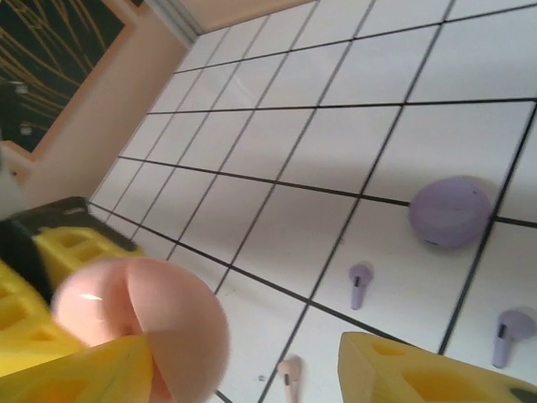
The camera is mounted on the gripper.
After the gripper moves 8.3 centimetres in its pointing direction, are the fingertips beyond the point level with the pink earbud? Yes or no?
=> No
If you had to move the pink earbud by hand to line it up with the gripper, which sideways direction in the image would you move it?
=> Left
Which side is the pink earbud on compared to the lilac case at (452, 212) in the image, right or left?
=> Left
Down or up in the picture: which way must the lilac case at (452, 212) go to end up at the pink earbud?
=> Down
